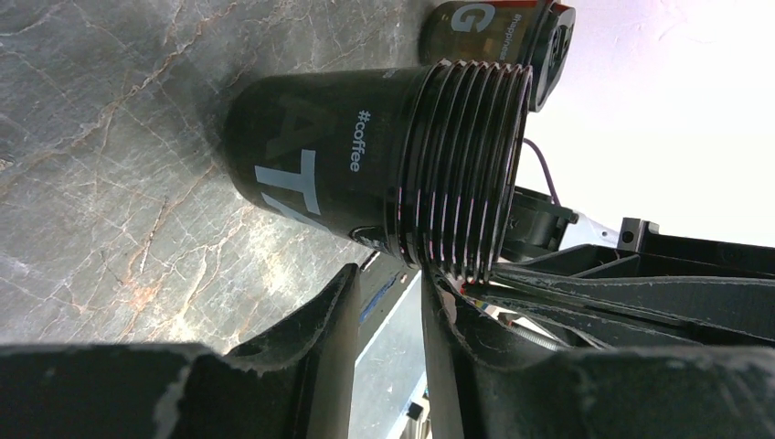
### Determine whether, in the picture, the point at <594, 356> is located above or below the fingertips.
Below.

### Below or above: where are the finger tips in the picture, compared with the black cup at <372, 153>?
Below.

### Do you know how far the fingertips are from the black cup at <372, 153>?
Approximately 4.4 centimeters.

